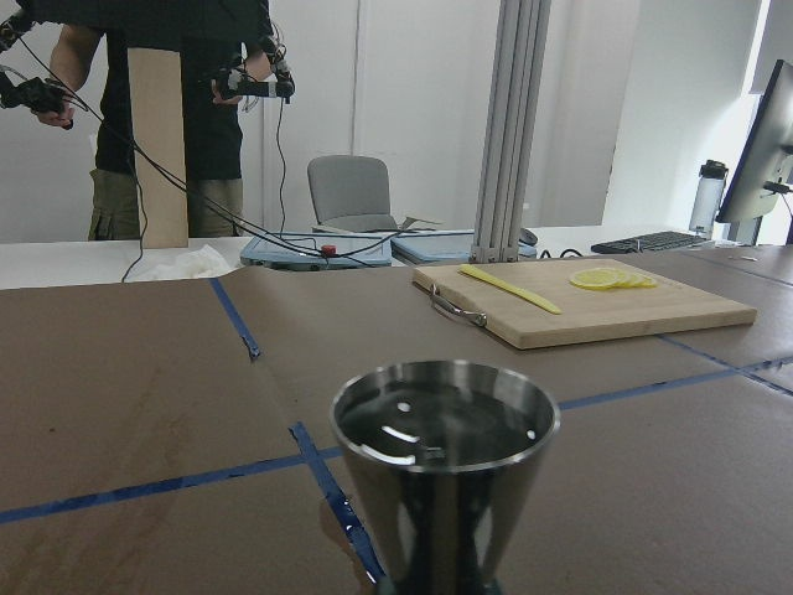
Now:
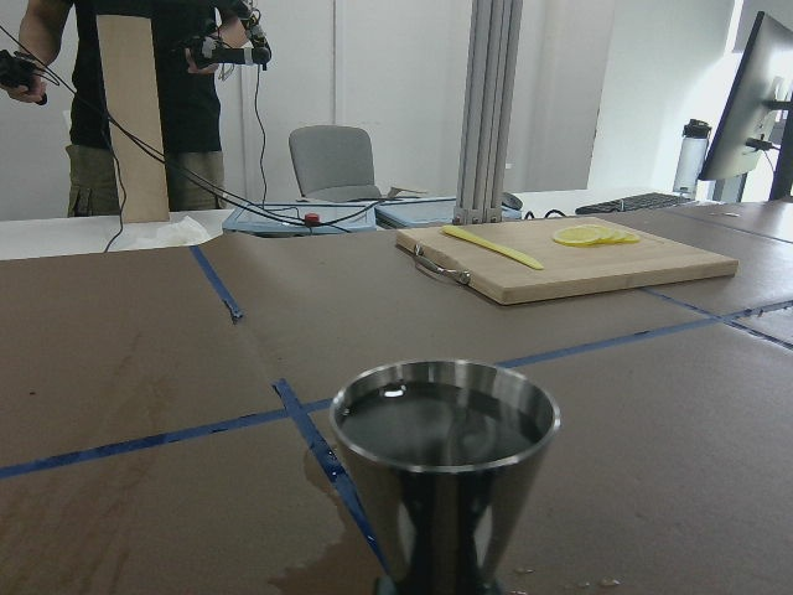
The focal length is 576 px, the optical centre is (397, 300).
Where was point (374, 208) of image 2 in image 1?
[390, 241]
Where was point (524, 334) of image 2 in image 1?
[541, 381]
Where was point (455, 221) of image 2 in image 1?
[471, 259]
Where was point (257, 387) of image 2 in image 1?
[273, 430]
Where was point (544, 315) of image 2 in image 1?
[561, 361]
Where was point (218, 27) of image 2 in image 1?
[244, 60]
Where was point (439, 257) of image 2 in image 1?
[456, 297]
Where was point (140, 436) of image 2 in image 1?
[157, 480]
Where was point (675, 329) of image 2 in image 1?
[694, 380]
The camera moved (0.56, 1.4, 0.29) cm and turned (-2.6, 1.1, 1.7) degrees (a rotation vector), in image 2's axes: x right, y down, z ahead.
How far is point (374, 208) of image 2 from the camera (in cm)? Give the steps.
Same point in image 1: (390, 241)
Lens distortion: small
Corrected for the turn = (390, 241) rotated by (2.6, -1.1, -1.7) degrees = (377, 215)
Shift in y = 215 − 208 = 7 px, too small to triangulate
Depth ≈ 130.8 cm
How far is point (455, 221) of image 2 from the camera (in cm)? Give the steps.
Same point in image 1: (471, 259)
Lens distortion: small
Corrected for the turn = (471, 259) rotated by (2.6, -1.1, -1.7) degrees = (458, 231)
Shift in y = 231 − 221 = 10 px
Pixels from centre = 231 − 300 = -69 px
Depth = (focal length × move down − pixels from centre × move ahead) ÷ shift = (576 × 1.4 − (-69) × 0.29) ÷ 10 = (806.4 − (-20.01)) ÷ 10 = 826.41 ÷ 10 = 82.6 cm
